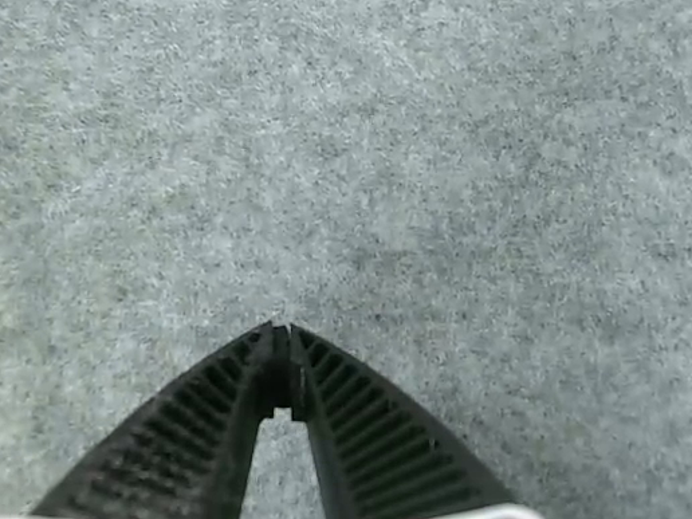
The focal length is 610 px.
**Question:** The surface at [388, 412]: more than 6 cm from the lens or not?
[A] Yes
[B] No
**Answer:** [A]

**Question:** The surface at [165, 105]: more than 26 cm from the lens or not?
[A] Yes
[B] No
**Answer:** [B]

**Question:** The surface at [172, 201]: more than 30 cm from the lens or not?
[A] No
[B] Yes
**Answer:** [A]

**Question:** The surface at [56, 81]: more than 8.7 cm from the lens or not?
[A] Yes
[B] No
**Answer:** [A]

